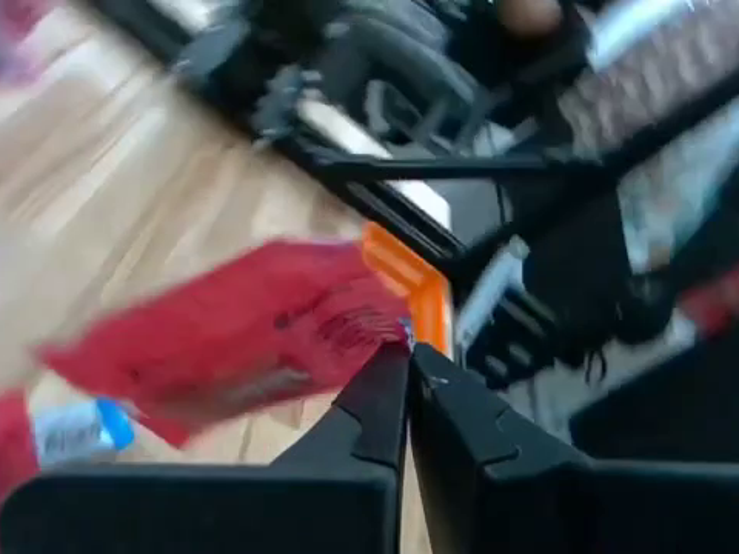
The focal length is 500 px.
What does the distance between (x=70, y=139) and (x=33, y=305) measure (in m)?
0.15

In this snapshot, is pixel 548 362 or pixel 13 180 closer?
pixel 13 180

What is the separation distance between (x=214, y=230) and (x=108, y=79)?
17.2 cm

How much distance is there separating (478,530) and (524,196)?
1.872ft

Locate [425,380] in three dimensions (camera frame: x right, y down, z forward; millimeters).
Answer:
(10, 18, 85)

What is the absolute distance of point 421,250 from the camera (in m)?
0.65

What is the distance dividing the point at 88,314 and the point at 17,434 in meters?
0.10

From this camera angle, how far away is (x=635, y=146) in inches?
20.63

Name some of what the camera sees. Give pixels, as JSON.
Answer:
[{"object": "pink-red candy packet", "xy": [239, 347]}]

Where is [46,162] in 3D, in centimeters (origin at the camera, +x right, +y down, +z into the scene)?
(-24.0, -8.5, 36.6)

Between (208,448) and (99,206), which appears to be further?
(99,206)

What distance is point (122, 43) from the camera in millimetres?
490

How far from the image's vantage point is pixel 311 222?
1.782ft

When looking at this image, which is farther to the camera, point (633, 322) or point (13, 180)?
point (633, 322)

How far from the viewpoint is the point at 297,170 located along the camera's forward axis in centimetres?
57.6

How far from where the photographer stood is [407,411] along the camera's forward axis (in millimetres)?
81

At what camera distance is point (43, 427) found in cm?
26.2

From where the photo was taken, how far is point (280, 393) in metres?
0.14
